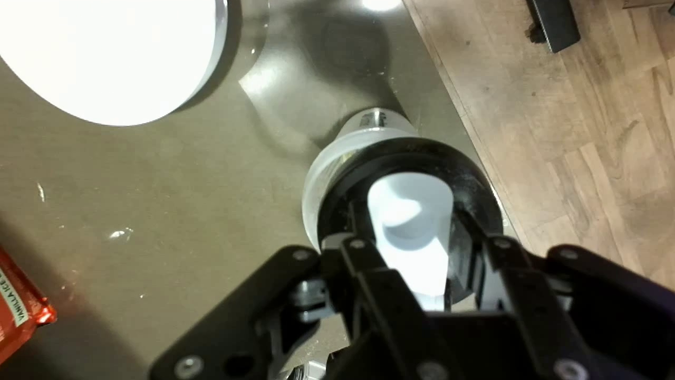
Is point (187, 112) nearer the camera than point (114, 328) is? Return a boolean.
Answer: True
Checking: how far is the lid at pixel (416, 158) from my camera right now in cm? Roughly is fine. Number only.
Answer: 17
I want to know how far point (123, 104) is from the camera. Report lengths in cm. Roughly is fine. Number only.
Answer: 28
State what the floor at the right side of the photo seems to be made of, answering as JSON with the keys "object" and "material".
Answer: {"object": "floor", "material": "wood or wood-look planks"}
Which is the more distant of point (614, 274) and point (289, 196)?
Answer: point (289, 196)
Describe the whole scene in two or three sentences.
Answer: The view looks down on a glossy greyish-brown surface, with a black mechanical gripper reaching in from the bottom towards a round black and white object. A plain white round object sits at the upper left, and part of a shiny red packet shows at the left edge. Beyond the surface on the right is a light brown wood-look floor, with a dark object at the top.
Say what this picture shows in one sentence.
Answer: A black gripper is positioned over a rounded black and white object near the edge of a shiny greyish-brown surface, with a white round object and part of a red packet nearby.
